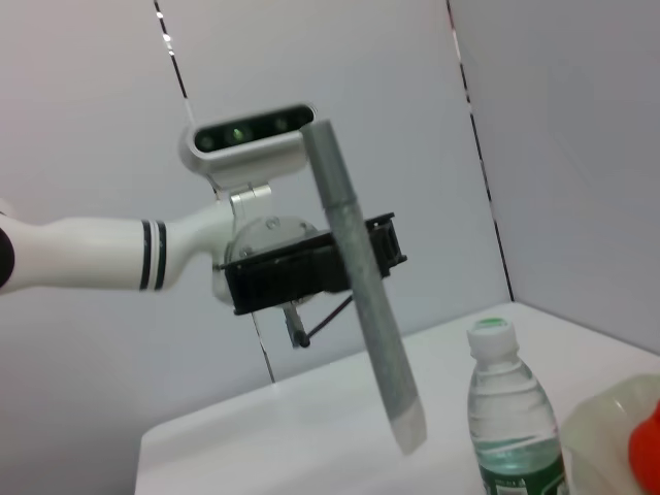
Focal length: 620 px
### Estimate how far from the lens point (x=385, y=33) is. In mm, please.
909 millimetres

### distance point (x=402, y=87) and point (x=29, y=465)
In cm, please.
75.9 centimetres

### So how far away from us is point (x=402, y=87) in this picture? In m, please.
0.927 metres

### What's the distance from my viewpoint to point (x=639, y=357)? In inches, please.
28.3 inches

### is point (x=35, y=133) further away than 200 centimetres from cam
No

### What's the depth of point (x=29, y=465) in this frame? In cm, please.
88.4 centimetres

